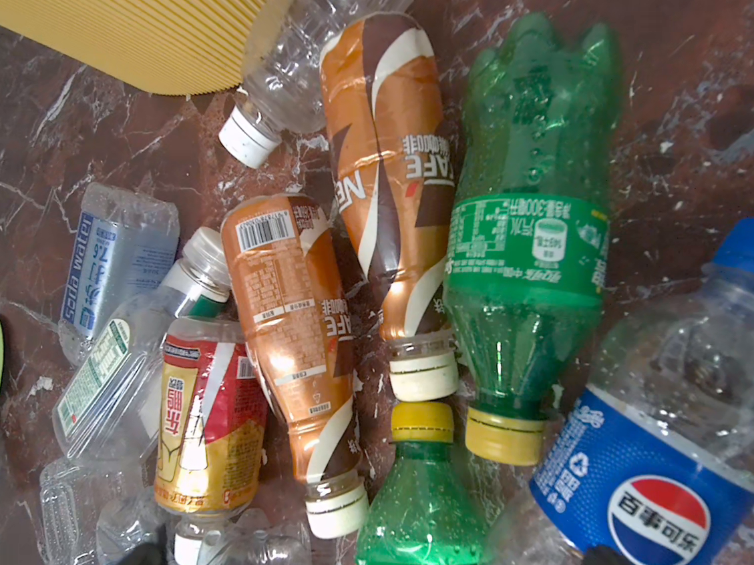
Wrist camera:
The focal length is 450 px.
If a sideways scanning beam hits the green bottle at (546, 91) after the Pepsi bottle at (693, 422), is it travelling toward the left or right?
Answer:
left
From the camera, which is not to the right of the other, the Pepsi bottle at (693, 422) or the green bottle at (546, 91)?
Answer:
the green bottle
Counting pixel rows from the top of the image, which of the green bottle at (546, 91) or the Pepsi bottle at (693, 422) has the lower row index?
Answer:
the green bottle
